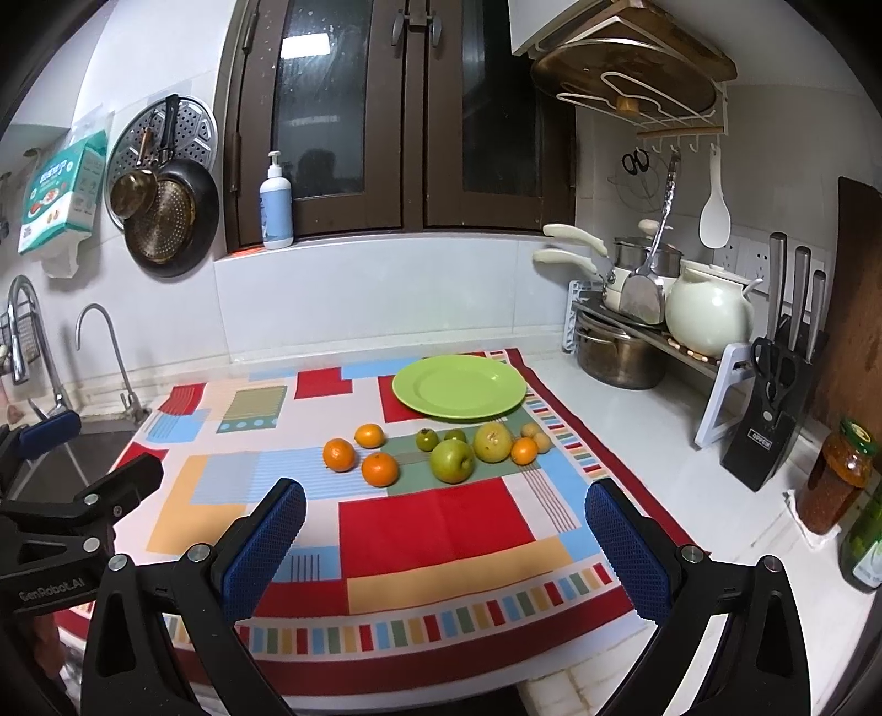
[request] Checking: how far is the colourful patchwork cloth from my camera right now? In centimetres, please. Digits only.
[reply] 26
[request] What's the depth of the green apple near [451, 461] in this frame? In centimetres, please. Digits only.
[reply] 36
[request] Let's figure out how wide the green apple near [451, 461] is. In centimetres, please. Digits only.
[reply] 5
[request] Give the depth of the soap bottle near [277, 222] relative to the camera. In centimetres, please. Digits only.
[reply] 51
